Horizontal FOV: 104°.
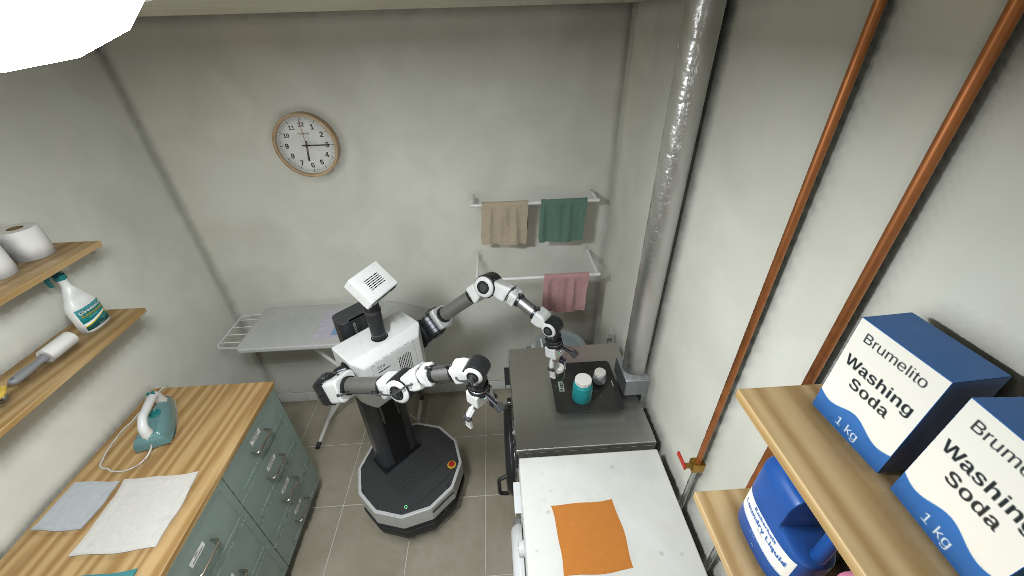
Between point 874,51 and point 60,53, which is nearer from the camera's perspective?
point 60,53

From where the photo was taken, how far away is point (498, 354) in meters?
2.809

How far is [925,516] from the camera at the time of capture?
1.698 feet

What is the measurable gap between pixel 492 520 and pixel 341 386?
1.292 meters

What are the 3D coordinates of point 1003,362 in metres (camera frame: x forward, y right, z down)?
(0.514, 0.630, 0.095)

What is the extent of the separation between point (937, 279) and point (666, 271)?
91.1 cm

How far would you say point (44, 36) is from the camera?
0.349m

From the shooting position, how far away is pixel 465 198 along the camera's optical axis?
216.4cm

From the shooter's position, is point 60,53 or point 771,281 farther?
point 771,281

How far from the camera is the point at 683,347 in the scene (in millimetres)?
1417

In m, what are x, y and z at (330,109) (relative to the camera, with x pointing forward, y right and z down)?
(1.885, -0.852, -0.838)

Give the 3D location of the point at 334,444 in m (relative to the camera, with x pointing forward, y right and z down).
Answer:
(2.626, -1.161, 1.024)

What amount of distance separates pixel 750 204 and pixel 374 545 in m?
2.327

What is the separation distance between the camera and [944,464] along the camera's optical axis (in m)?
0.493

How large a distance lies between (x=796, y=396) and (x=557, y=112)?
5.402 feet

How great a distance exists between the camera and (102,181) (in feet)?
5.543

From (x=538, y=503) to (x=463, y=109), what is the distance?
5.653ft

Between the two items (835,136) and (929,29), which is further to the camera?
(835,136)

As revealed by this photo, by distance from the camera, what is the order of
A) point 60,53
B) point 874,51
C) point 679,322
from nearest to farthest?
1. point 60,53
2. point 874,51
3. point 679,322

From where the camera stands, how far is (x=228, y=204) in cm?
210.8

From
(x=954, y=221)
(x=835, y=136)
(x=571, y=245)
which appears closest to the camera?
(x=954, y=221)

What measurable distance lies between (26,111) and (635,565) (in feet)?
8.510

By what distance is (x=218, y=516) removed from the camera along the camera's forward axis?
1500 mm
